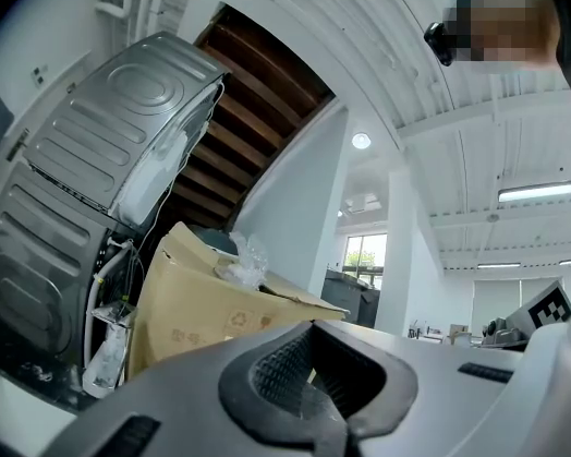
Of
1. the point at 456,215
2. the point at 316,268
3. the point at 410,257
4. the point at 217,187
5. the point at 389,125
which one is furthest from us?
the point at 456,215

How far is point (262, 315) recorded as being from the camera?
0.34 metres

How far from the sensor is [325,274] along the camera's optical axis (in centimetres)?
80.2

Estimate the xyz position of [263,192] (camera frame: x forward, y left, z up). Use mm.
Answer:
(1931, 264, 422)

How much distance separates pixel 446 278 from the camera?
3.66 m

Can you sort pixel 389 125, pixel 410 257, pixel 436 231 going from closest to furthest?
1. pixel 410 257
2. pixel 389 125
3. pixel 436 231

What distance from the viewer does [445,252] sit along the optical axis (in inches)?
122.73

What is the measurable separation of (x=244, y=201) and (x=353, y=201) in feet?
6.94

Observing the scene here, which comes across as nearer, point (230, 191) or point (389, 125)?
point (389, 125)

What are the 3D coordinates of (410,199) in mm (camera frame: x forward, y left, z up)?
(1316, -1184, 308)

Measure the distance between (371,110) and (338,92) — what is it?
0.32 meters

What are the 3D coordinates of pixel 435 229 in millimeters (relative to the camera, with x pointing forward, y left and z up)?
(2450, -2893, 36)

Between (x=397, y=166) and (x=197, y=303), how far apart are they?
6.756 ft

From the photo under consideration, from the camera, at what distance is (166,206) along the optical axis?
5.956 feet

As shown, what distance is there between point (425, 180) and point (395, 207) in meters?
1.07

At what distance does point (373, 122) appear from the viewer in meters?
1.24

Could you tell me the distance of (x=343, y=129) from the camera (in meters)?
1.16

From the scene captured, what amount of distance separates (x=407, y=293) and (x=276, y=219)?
1198mm

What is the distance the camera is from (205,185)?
1753 mm

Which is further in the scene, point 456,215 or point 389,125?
point 456,215

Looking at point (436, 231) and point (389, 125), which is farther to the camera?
point (436, 231)

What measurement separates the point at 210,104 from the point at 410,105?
170.2 centimetres

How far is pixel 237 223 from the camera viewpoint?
2.17 m
